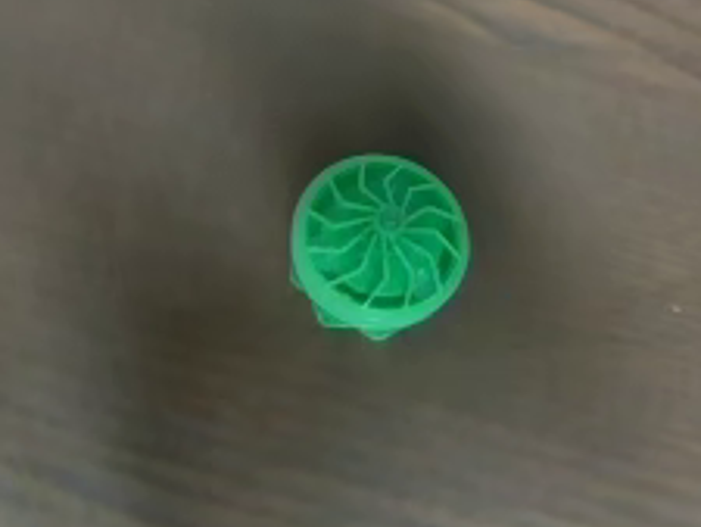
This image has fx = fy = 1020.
Q1. Distance of pixel (x=652, y=126) from camera < 20 cm?
A1. no

Q2. depth of pixel (x=384, y=328)
Give it in centimeters. Roughly is fine.
A2. 30

Q3. Give the depth of pixel (x=73, y=291) relative to the camera. Give it in centimeters. Roughly is fine.
A3. 30

Q4. Between pixel (x=17, y=347) and pixel (x=369, y=45), what's closest to the camera?
A4. pixel (x=17, y=347)

